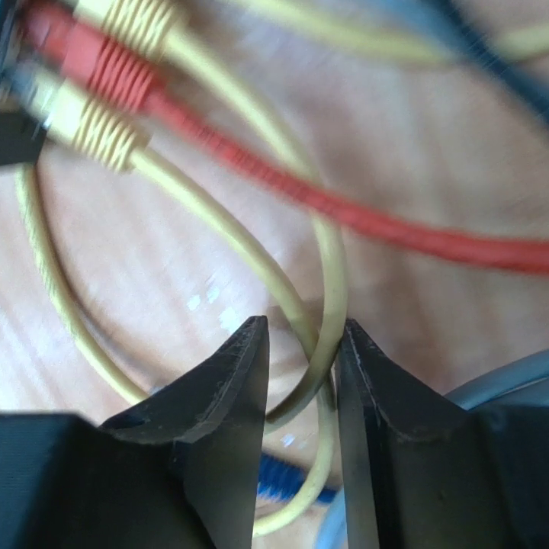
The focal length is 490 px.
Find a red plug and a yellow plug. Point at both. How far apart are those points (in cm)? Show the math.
Red plug: at (102, 65), depth ≈ 11.8 cm
Yellow plug: at (85, 126), depth ≈ 12.3 cm
Gap in the image plane ≈ 1.5 cm
Depth gap = 12.3 - 11.8 = 0.5 cm
Straight-line distance = √(gap in the image plane² + depth gap²) = √(1.5² + 0.5²) = 1.6 cm
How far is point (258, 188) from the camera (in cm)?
14.2
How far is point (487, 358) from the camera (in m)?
0.145
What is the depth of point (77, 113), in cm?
12.2
